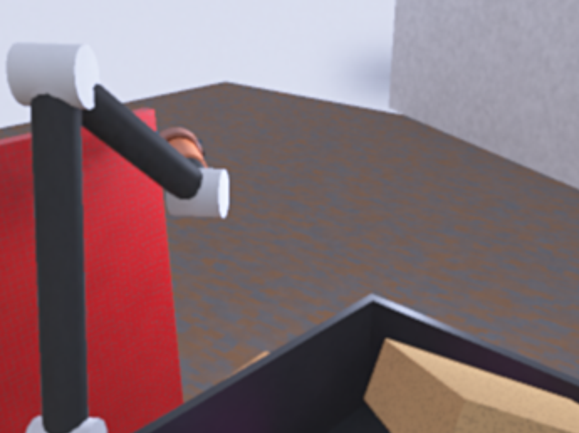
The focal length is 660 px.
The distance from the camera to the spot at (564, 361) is 2281 millimetres.
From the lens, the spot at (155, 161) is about 743 millimetres away.
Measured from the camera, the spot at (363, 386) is 893 millimetres away.
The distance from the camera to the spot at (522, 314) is 2590 millimetres.
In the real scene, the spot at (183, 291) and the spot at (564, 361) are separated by 1532 millimetres, point to point.
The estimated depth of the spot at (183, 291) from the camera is 2796 millimetres.
